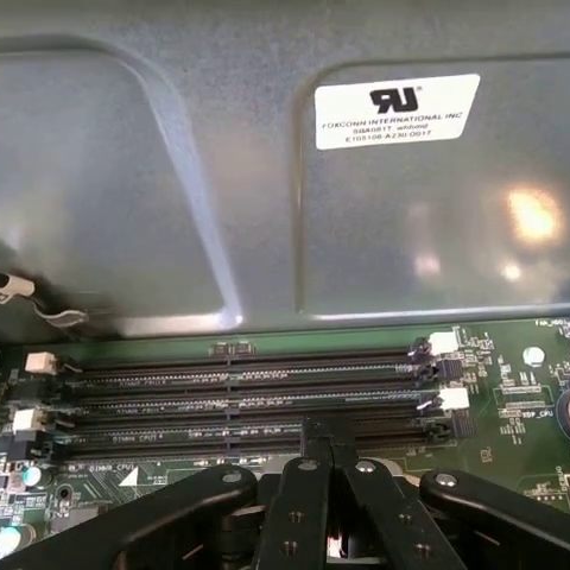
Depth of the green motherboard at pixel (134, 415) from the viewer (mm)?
175 millimetres.
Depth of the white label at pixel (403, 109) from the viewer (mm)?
89 millimetres.
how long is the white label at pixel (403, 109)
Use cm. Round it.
3 centimetres.
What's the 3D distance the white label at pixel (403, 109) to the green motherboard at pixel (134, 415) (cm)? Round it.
14 centimetres.
